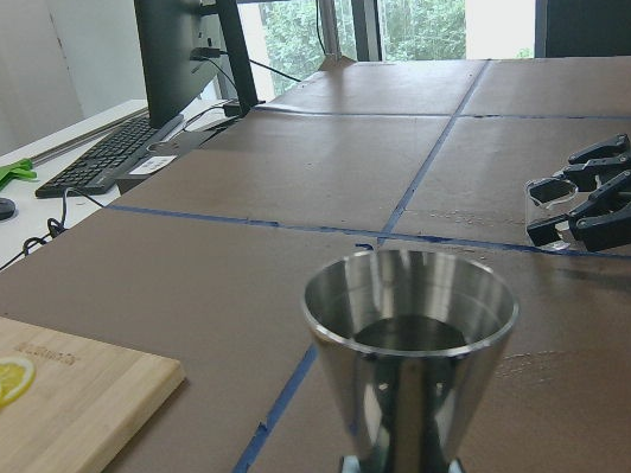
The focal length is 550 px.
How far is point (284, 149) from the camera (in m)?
0.87
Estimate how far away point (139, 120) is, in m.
1.41
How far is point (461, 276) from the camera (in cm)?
20.7
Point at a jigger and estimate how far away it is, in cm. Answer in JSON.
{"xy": [412, 326], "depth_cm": 20.9}
